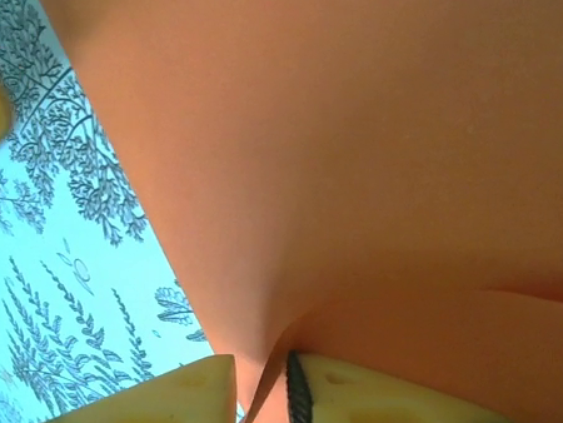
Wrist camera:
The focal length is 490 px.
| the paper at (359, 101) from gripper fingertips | 0.06 metres |
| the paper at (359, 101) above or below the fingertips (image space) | above |
